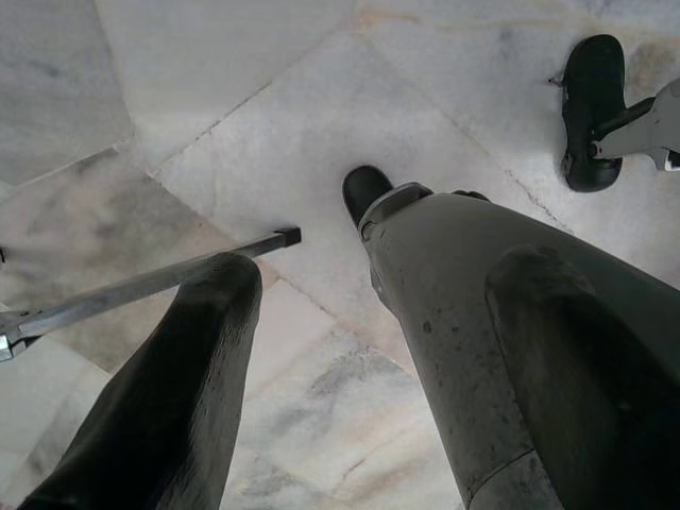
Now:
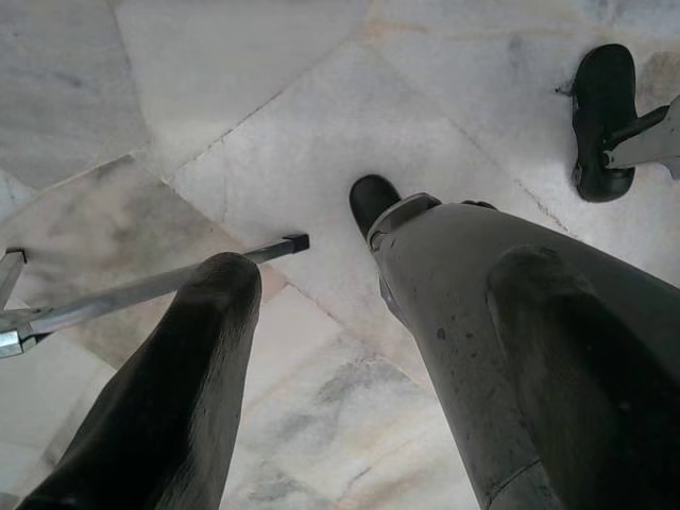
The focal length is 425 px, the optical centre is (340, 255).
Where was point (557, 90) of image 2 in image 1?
[549, 81]
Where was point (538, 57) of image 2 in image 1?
[528, 48]
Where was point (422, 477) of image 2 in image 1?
[415, 466]
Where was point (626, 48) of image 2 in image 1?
[615, 38]
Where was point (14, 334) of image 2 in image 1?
[3, 338]
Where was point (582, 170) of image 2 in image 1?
[572, 160]
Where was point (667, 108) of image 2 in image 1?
[653, 100]
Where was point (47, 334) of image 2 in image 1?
[37, 337]
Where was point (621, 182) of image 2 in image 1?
[608, 172]
